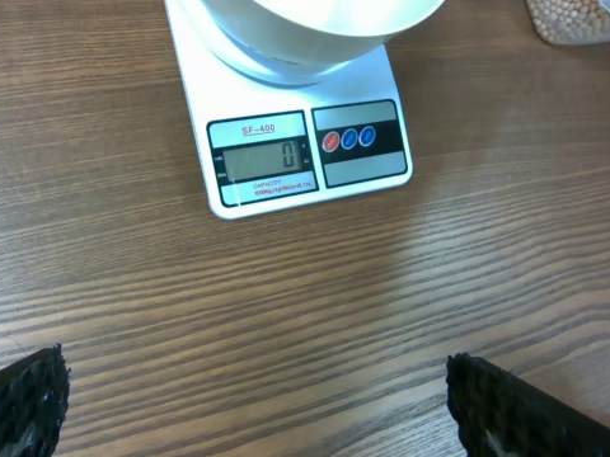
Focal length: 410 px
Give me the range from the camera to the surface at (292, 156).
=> 27.4 centimetres
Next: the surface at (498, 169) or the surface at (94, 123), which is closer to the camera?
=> the surface at (94, 123)
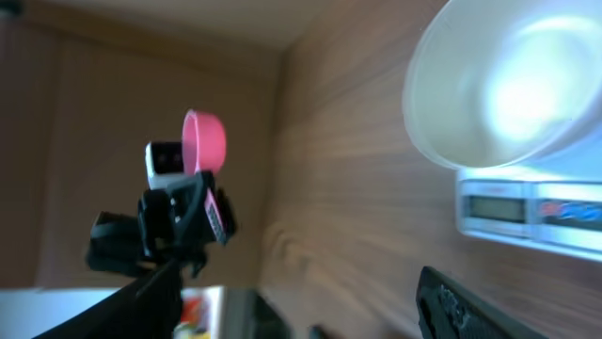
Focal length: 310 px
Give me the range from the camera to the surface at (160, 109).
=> 87.7 centimetres
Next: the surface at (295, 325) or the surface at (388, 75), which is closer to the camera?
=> the surface at (388, 75)
